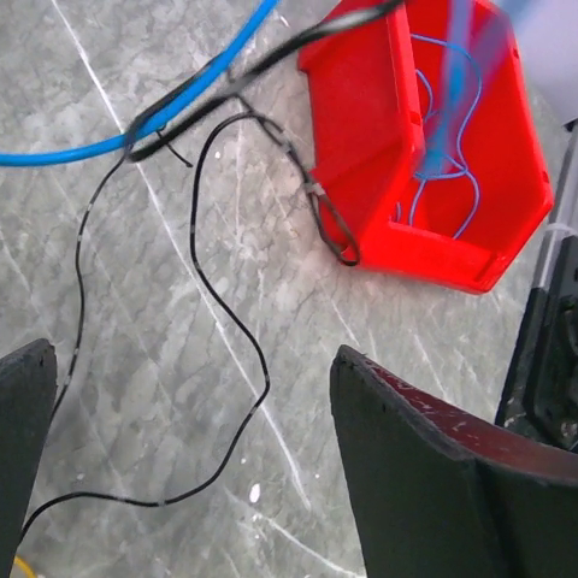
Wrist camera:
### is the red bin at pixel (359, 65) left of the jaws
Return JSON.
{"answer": false}

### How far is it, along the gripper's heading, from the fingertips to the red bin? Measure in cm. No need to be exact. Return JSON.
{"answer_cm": 20}

